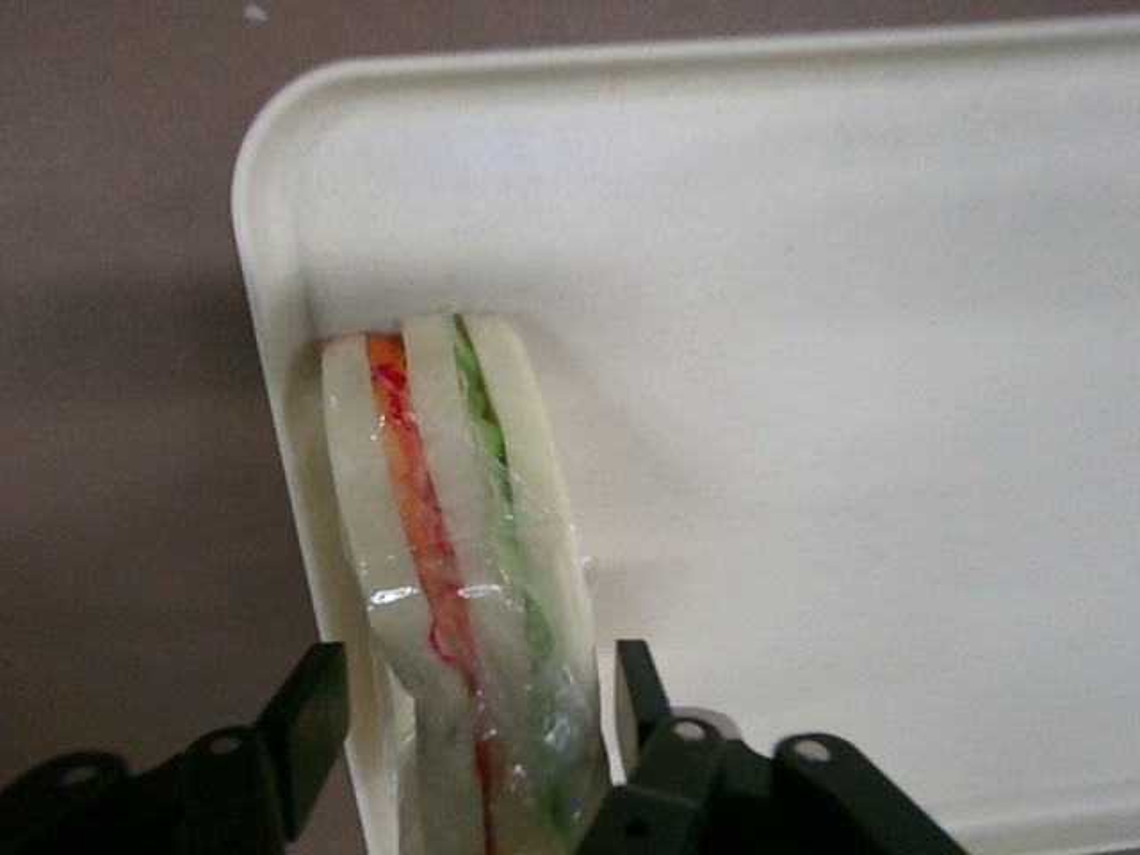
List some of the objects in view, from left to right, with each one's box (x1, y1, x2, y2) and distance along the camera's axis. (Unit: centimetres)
white tray: [233, 18, 1140, 855], 19.4 cm
wrapped sandwich: [322, 315, 609, 855], 15.1 cm

